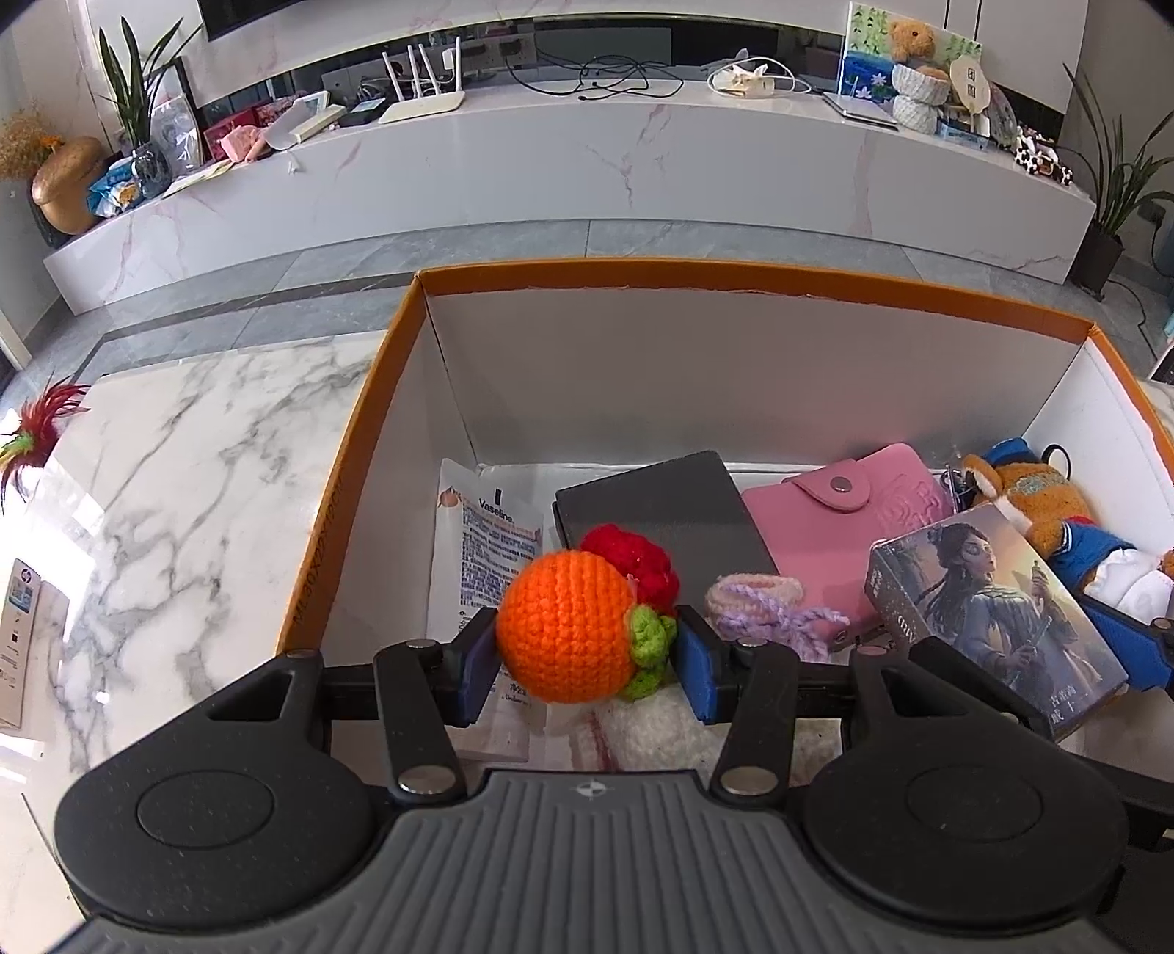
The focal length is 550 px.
> In this image, which is closer: the orange-rimmed cardboard box near [548, 376] or the crocheted orange fruit toy near [577, 637]?
A) the crocheted orange fruit toy
B) the orange-rimmed cardboard box
A)
> Before the grasp: does the crocheted orange fruit toy near [577, 637] fit within a 3.1 inches grip aperture?
A) Yes
B) No
A)
> Guess how far the dark notebook near [687, 505] is from the lens.
A) 8.3 inches
B) 3.9 inches
A)
